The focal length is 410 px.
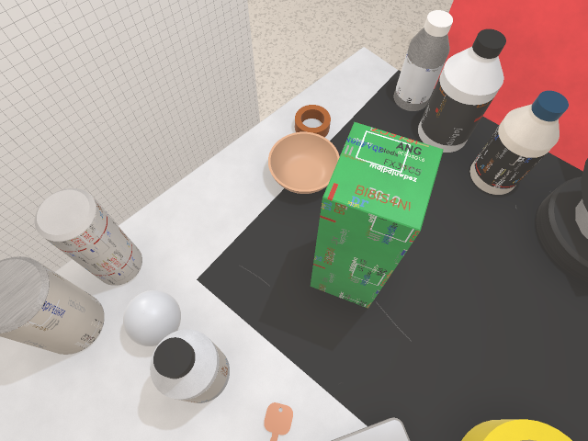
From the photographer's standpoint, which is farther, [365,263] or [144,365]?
[144,365]

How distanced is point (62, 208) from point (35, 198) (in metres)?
0.501

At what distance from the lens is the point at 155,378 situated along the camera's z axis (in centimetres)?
33.8

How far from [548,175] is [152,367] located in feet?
1.729

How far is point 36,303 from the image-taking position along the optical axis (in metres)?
0.333

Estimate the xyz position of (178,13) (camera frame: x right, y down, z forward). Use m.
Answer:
(-0.205, -0.369, 0.722)

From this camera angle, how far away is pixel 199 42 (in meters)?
0.801

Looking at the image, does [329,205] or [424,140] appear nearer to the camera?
[329,205]

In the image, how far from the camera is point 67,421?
15.87 inches

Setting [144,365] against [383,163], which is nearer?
[383,163]

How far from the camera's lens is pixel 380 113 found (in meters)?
0.580

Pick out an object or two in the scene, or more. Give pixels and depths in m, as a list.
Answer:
- key [277,420]: 0.402 m
- can [88,235]: 0.360 m
- bowl [303,162]: 0.537 m

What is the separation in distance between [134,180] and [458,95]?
72.9cm

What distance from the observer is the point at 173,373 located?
0.312m

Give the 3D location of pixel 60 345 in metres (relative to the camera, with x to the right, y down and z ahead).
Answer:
(-0.227, 0.122, 0.394)

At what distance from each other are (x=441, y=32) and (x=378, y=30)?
55.00 inches

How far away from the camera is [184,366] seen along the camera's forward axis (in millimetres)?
315

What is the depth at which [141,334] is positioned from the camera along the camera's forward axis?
1.294ft
